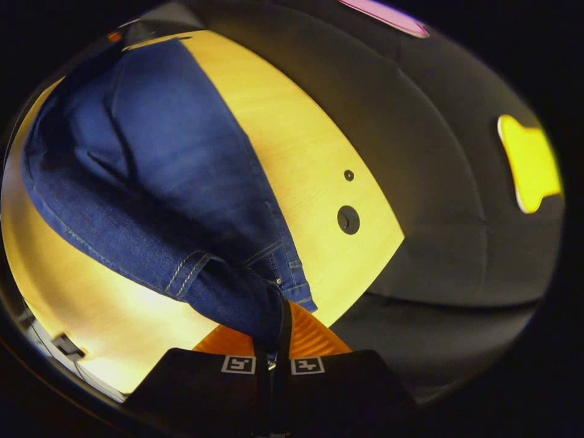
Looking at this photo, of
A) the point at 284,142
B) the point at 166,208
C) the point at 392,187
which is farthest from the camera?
the point at 392,187

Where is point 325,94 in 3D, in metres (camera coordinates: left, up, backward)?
(-0.086, 0.314, -0.336)

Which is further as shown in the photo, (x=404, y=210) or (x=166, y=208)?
(x=404, y=210)

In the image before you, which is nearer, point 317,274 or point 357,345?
point 317,274

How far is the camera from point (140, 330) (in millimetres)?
134

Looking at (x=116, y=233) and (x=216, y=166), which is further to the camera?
(x=216, y=166)

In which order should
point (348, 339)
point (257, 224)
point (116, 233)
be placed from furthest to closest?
point (348, 339) > point (257, 224) > point (116, 233)

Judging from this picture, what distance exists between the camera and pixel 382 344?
38.8 centimetres

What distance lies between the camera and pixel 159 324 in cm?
15.1

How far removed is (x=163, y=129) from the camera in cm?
18.5

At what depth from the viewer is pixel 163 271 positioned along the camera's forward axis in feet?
0.350

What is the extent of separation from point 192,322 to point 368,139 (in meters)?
0.465

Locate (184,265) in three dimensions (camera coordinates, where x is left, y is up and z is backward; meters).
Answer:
(0.073, -0.037, -0.112)

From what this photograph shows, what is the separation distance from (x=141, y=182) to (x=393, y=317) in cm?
67.0

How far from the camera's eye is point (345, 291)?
0.296 m

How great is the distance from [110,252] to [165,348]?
16.4 centimetres

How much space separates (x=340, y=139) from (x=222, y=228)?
1.104 feet

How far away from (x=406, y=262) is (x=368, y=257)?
180mm

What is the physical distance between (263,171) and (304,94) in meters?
0.300

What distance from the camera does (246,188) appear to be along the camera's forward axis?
23.3 cm

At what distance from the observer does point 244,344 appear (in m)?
0.080

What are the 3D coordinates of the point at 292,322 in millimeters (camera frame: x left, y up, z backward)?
(-2, -74, -103)

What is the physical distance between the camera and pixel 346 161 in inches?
14.44
